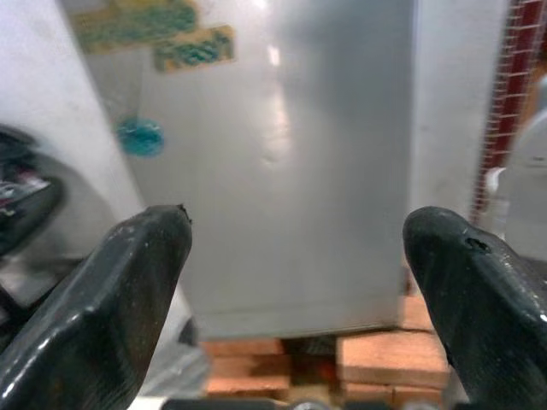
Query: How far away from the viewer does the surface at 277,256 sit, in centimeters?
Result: 63.0
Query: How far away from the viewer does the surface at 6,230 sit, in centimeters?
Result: 86.0
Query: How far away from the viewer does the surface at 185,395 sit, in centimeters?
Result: 90.4
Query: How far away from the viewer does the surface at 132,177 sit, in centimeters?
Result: 55.2
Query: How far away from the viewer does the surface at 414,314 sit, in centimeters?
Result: 77.1
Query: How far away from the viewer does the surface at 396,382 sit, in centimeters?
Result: 72.3
